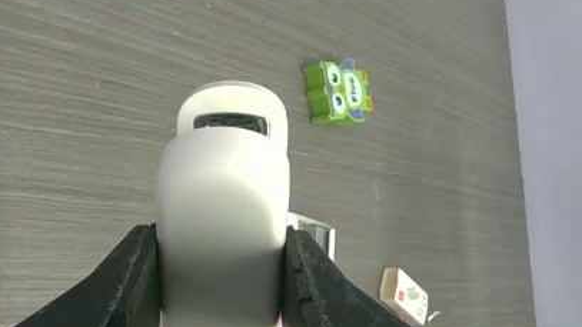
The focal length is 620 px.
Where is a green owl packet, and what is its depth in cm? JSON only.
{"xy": [339, 83], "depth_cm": 50.5}
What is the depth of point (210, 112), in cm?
16.3
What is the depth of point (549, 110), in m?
0.849
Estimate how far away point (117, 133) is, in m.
0.362
